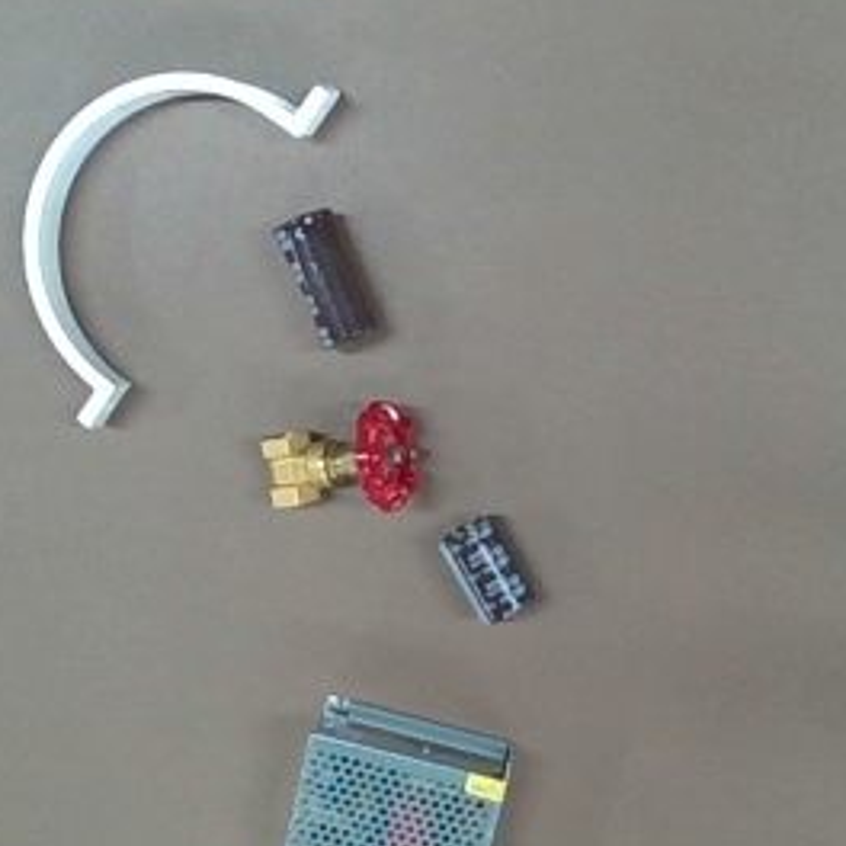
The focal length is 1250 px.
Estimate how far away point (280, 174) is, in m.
0.595
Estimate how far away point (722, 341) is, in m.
0.596
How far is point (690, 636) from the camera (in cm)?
62.1
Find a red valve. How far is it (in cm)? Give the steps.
Position in the image: (386, 437)
Edge pixels: (380, 401), (392, 509)
Span in the image = √((392 - 380)² + (509 - 401)²) = 109 px
Real span ≈ 5.1 cm
Depth = focal length × real span / span in the image = 1250 × 5.1 / 109 = 58.5 cm
